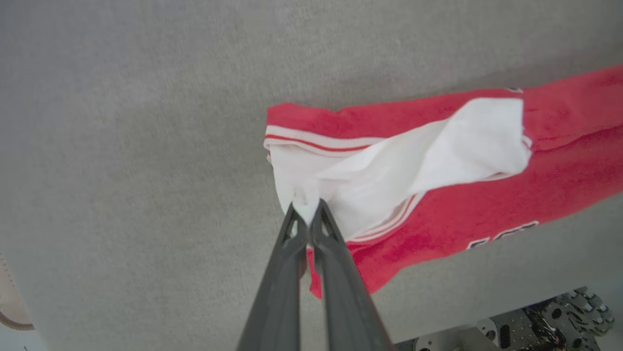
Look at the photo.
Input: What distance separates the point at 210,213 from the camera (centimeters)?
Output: Around 23.3 centimeters.
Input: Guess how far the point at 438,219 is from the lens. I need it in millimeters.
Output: Around 211 millimeters.
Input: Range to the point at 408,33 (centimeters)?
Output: Somewhere near 21.7 centimeters.
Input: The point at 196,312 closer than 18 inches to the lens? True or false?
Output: true
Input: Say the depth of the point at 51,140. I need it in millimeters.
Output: That's 248 millimeters.
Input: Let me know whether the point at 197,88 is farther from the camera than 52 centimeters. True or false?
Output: false
